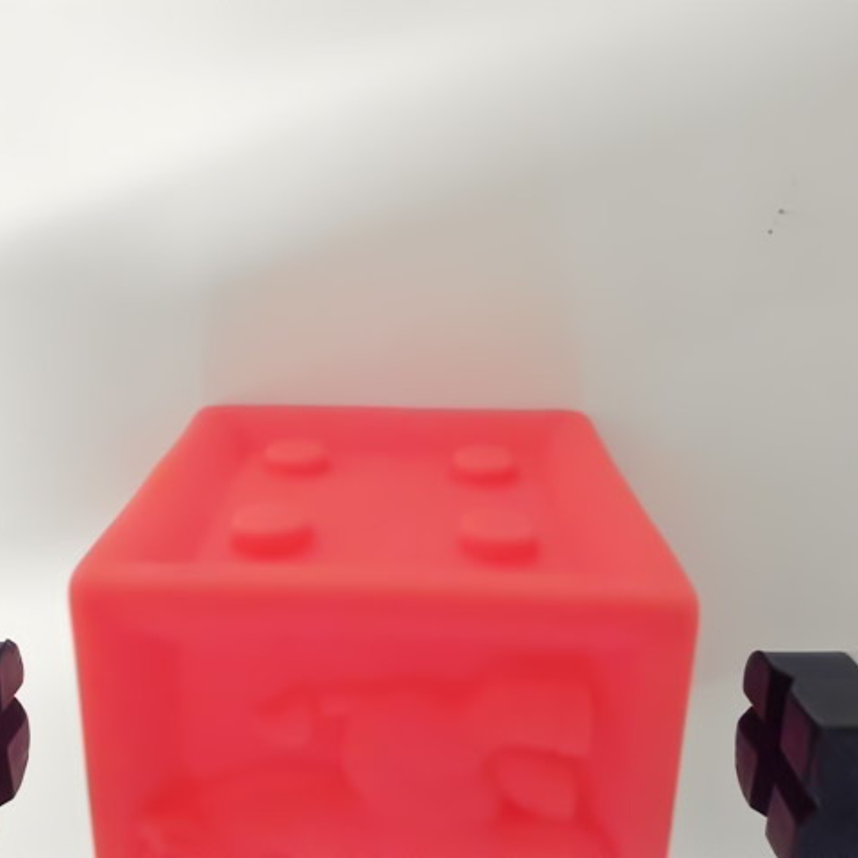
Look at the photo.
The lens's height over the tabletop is 12 cm.
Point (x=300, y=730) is 5 cm above the tabletop.
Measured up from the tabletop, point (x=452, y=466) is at 2 cm.
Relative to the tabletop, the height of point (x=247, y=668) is 5 cm.
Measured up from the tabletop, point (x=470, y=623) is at 5 cm.
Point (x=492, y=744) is 5 cm above the tabletop.
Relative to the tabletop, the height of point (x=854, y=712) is 4 cm.
